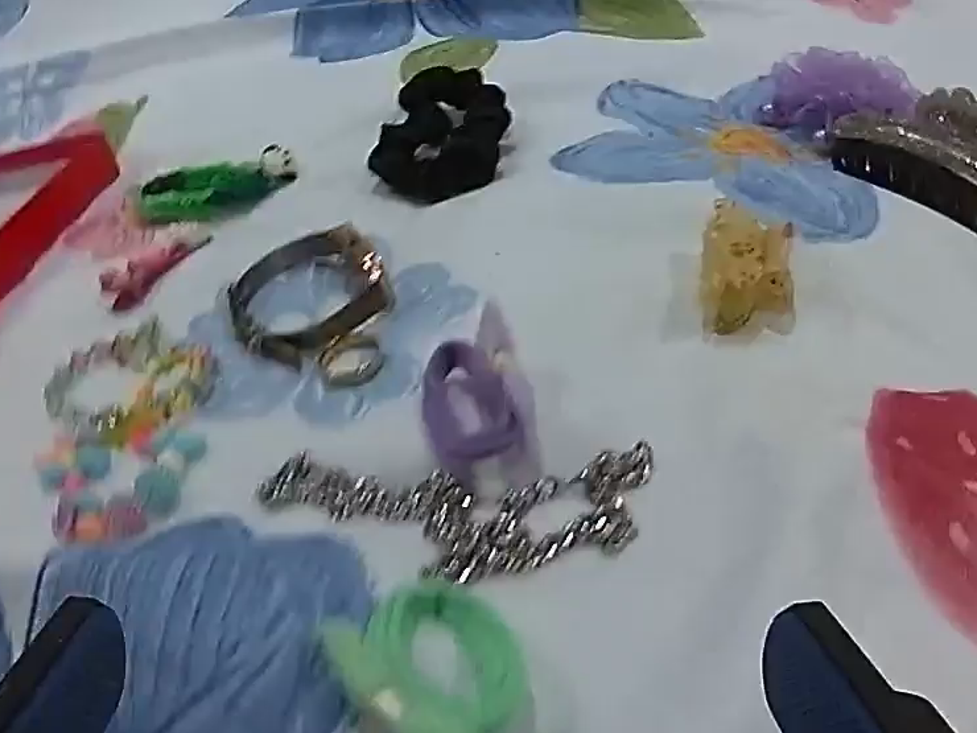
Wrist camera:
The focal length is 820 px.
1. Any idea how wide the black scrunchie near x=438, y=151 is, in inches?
Around 2 in.
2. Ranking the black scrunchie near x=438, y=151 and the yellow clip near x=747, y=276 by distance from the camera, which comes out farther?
The black scrunchie.
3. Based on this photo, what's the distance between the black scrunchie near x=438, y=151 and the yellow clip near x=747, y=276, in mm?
Around 167 mm.
